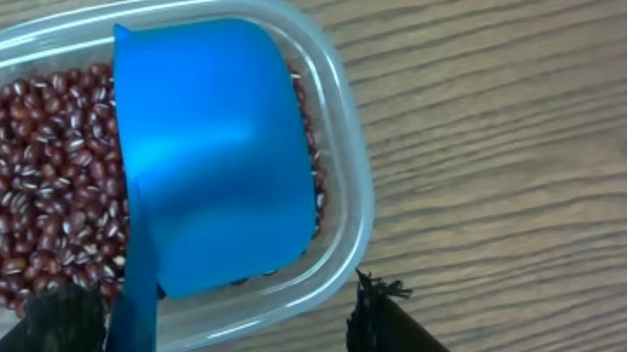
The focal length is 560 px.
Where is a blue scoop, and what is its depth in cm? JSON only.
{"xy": [215, 156], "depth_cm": 14.5}
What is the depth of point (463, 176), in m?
0.272
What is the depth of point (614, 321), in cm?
27.3
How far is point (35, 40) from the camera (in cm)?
19.0
